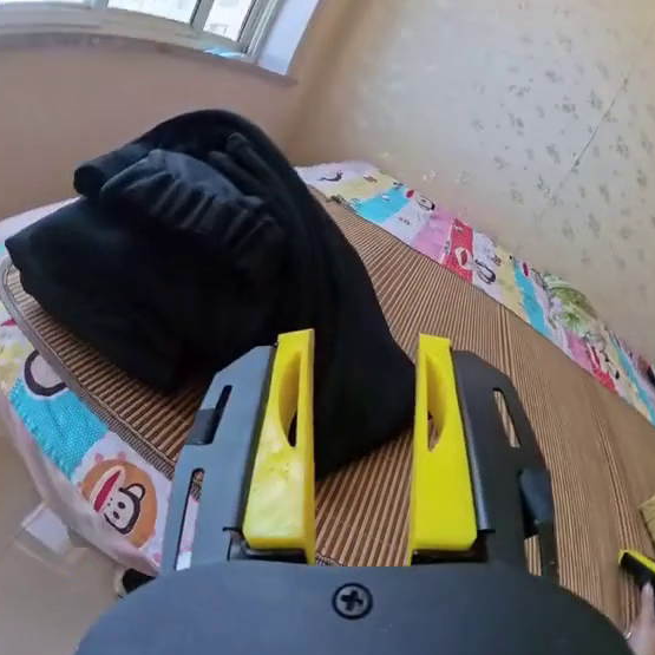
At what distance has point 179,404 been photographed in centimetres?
33.7

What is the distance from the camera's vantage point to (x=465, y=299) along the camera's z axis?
32.86 inches

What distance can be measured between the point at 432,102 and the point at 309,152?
695mm

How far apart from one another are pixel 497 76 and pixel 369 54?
0.63 metres

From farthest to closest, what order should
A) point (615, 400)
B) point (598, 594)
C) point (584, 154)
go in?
point (584, 154)
point (615, 400)
point (598, 594)

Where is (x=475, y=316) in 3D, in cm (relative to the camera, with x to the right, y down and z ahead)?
(36.6, -2.9, 77.6)

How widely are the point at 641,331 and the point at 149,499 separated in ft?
7.10

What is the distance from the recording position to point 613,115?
3.270 ft

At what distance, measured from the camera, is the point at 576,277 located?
1401 mm

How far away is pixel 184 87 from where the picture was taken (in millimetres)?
957

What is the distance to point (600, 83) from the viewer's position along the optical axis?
95.8 centimetres

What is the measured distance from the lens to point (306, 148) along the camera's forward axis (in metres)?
1.68

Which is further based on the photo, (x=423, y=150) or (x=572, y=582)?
(x=423, y=150)

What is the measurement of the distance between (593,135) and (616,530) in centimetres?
163.3

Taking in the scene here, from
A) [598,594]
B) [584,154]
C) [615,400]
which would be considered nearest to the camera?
[598,594]

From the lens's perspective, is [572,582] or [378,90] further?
[378,90]

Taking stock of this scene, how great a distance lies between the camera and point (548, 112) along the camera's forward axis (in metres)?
1.15

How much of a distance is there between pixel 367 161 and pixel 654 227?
60.35 inches

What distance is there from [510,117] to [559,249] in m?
0.70

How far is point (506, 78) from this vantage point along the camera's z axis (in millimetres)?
1157

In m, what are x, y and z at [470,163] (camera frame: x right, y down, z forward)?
(0.673, -0.808, 1.415)

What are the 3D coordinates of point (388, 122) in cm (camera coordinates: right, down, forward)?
(28.2, -103.4, 147.8)

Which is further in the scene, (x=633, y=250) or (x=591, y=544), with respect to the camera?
(x=633, y=250)
